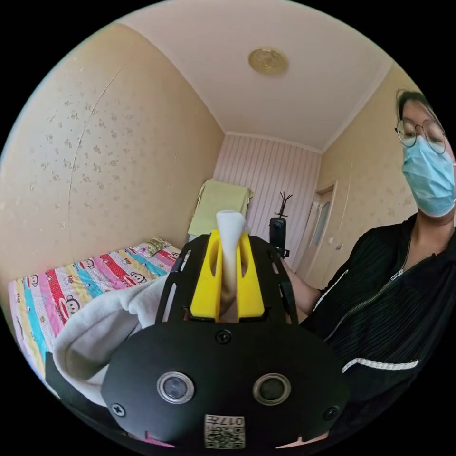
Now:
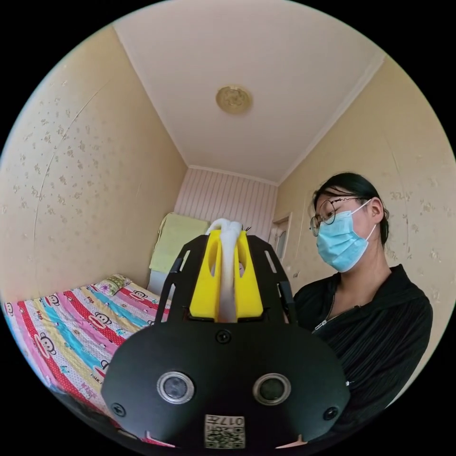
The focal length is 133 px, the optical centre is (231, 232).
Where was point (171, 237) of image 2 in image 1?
[210, 203]
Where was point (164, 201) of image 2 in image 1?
[203, 168]
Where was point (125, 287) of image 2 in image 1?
[164, 249]
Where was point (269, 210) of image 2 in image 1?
[311, 178]
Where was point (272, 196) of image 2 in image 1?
[315, 164]
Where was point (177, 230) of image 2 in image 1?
[217, 195]
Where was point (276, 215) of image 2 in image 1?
[319, 184]
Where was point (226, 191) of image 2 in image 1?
[267, 157]
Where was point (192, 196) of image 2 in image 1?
[231, 163]
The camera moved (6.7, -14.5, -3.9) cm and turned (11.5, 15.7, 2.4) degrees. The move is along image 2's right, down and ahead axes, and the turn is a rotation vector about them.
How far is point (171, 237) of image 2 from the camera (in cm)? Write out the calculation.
In image 1: (210, 203)
Lens distortion: small
With the camera's turn undone = (210, 203) rotated by (-11.5, -15.7, -2.4) degrees = (170, 231)
Disparity in y = 231 - 237 = -6 px, too small to triangulate
Depth ~ 264.0 cm
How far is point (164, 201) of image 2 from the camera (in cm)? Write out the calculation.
In image 1: (203, 168)
Lens distortion: too large to triangulate
Depth ~ 263.9 cm
